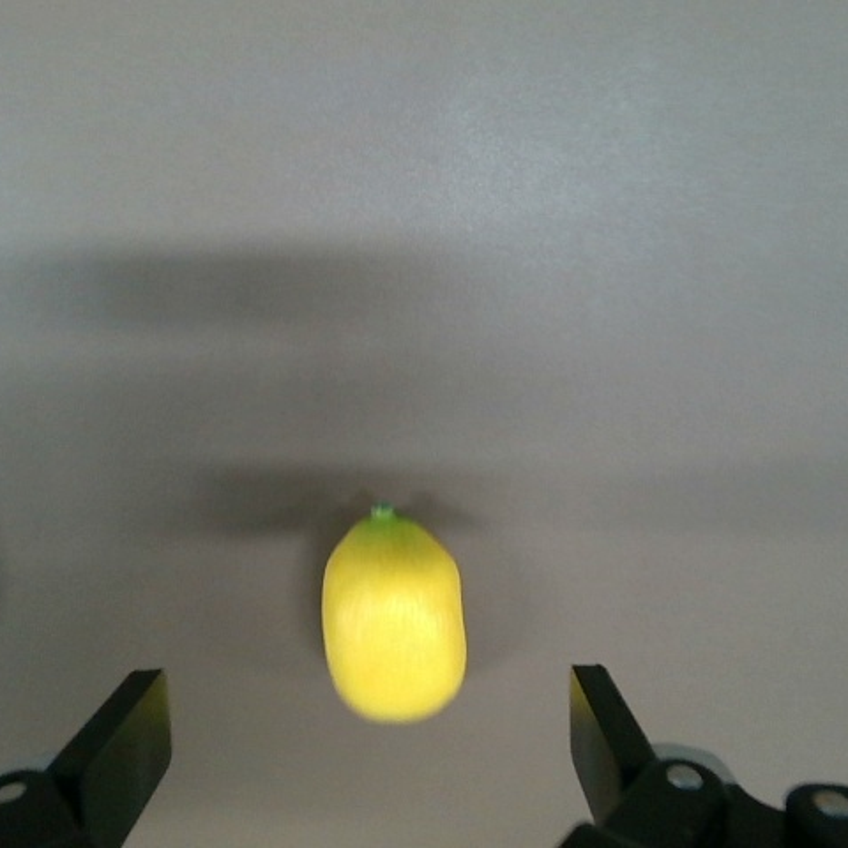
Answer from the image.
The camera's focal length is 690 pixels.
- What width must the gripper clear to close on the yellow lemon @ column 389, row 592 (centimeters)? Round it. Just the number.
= 5
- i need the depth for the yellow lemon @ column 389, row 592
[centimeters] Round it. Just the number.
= 26
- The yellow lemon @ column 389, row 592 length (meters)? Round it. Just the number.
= 0.09
